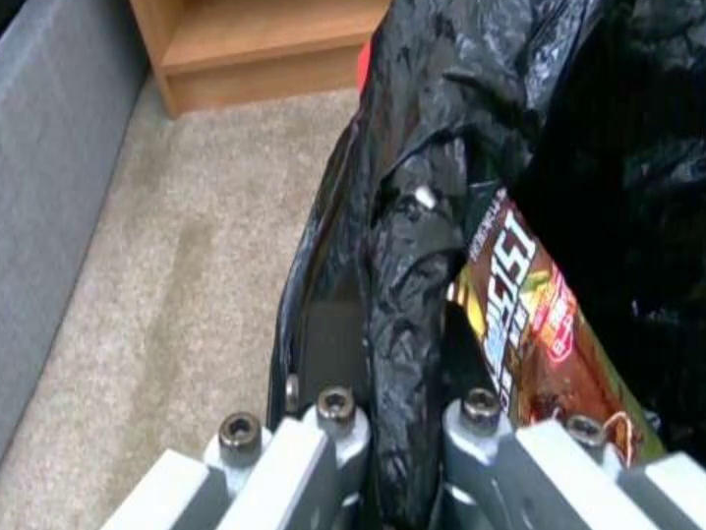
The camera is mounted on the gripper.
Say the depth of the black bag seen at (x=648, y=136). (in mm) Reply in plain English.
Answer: The black bag seen at (x=648, y=136) sits about 170 millimeters away.
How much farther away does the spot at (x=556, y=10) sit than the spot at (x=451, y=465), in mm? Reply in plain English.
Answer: I'd say 37 millimeters.
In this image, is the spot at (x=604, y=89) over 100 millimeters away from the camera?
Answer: Yes
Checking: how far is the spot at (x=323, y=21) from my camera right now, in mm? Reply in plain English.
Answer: 723 millimeters, roughly.
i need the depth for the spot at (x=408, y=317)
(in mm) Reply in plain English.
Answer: Close to 101 millimeters.
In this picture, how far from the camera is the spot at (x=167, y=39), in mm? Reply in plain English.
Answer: Depth: 739 millimeters.
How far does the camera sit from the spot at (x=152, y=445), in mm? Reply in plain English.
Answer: Maybe 444 millimeters.
